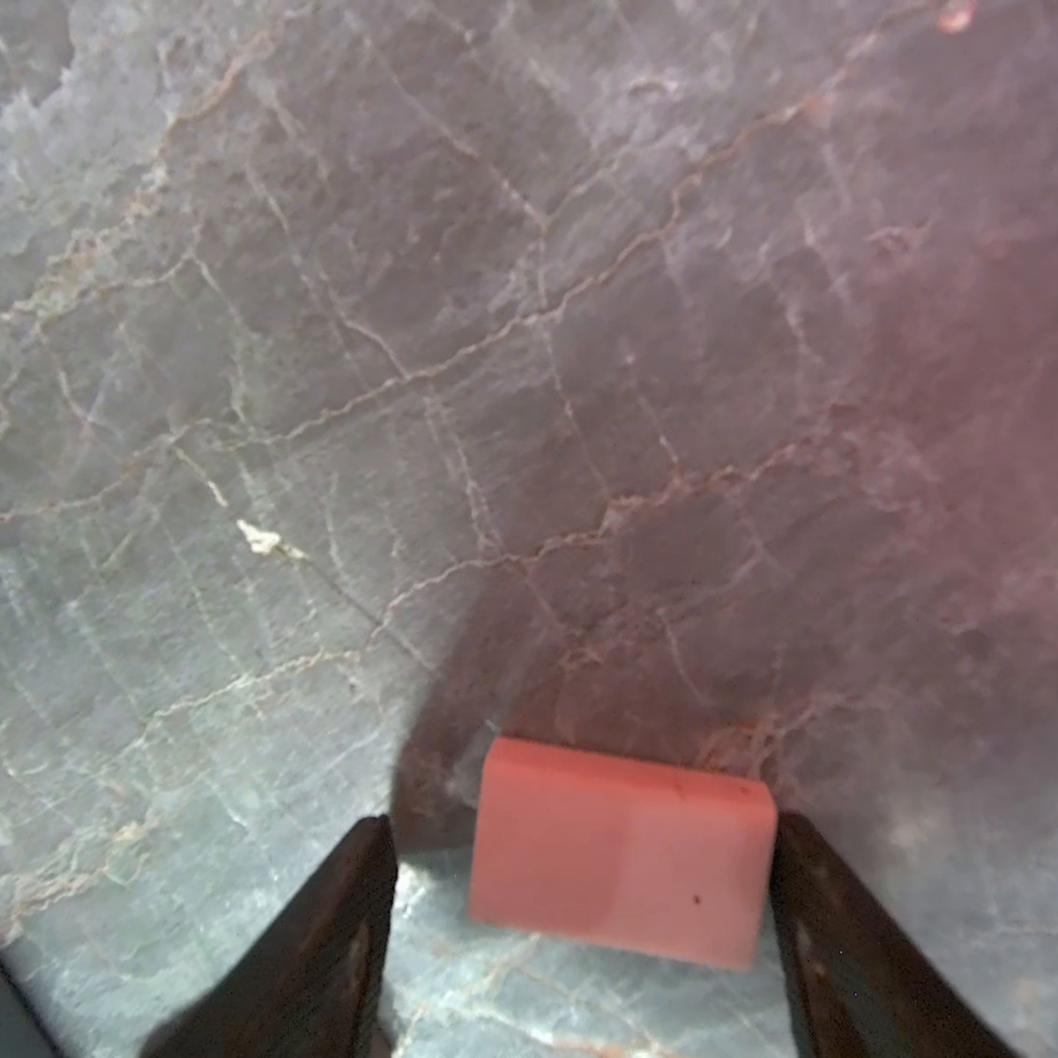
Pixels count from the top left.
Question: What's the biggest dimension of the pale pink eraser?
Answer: Approximately 4 centimetres

